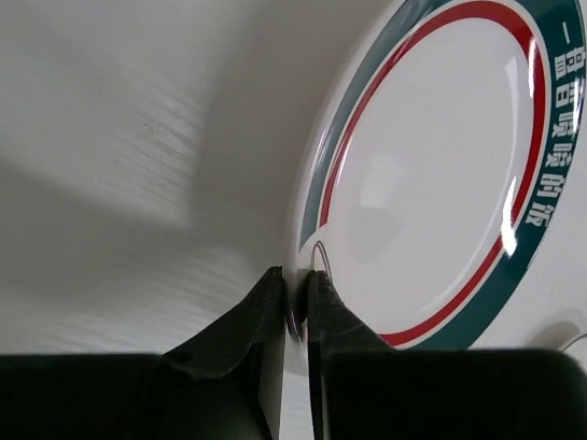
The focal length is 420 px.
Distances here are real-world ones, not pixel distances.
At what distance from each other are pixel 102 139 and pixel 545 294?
31.9cm

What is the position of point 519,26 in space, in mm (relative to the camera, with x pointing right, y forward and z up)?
(101, 184, 86)

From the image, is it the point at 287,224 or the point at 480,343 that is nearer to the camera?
the point at 287,224

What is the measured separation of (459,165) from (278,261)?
0.104 m

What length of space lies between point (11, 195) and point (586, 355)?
17.25 inches

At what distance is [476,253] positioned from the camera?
0.230m

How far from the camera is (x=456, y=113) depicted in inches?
7.62

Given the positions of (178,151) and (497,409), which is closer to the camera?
(497,409)

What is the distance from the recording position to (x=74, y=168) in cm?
12.5

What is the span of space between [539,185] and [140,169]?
209 millimetres

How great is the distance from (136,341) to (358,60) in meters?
0.130

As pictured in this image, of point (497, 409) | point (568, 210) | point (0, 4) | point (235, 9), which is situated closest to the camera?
point (497, 409)

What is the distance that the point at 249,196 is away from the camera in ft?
0.515

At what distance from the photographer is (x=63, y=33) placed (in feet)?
0.383

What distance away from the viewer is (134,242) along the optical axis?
0.139 metres

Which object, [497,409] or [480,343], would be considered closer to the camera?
[497,409]

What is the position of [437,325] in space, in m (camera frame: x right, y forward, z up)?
(0.078, 0.221, -0.057)

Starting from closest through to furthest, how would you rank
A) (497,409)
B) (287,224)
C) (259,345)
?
1. (497,409)
2. (259,345)
3. (287,224)

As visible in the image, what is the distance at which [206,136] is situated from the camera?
14.3 cm

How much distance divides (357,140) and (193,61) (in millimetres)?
69

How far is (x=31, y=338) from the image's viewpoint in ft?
0.423

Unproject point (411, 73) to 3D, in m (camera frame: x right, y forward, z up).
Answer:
(0.049, 0.174, 0.061)

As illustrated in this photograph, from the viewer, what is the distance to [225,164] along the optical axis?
0.149m
